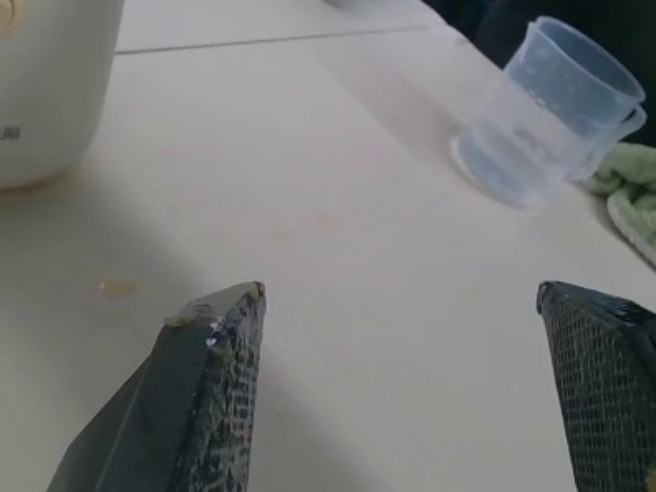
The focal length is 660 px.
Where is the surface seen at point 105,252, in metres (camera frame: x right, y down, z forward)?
(-0.083, 0.002, 0.245)

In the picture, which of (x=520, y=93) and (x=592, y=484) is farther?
(x=520, y=93)

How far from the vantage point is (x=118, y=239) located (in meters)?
0.25

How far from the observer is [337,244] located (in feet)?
1.08

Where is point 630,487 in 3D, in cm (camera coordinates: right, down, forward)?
(3.4, 2.7, 7.3)

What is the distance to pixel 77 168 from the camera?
0.887ft

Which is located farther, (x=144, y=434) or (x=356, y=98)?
(x=356, y=98)

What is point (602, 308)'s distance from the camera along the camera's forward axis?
85 mm

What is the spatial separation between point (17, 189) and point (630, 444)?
23.1cm

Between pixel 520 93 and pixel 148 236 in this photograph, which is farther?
pixel 520 93

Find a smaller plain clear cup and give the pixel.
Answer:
(547, 113)

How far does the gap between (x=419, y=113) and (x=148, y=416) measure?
466mm

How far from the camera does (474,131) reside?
0.47 metres

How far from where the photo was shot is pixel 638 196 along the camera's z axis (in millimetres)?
535

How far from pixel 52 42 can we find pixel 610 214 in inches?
18.82

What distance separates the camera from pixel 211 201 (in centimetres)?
30.1

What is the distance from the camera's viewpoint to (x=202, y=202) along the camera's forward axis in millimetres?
297

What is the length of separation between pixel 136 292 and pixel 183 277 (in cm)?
2.3
